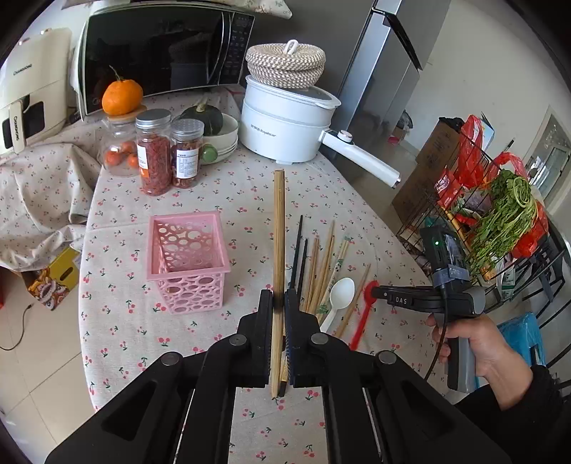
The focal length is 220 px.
From where the picture was taken, pixel (180, 291) is about 20 centimetres away.
The camera is separated from pixel (393, 149) by 215 centimetres.
Pixel (294, 256) is at a depth of 35 centimetres.
Pixel (108, 144) is at a depth of 31 centimetres.
Out of pixel (425, 296) and pixel (336, 161), the one further from the camera is pixel (336, 161).
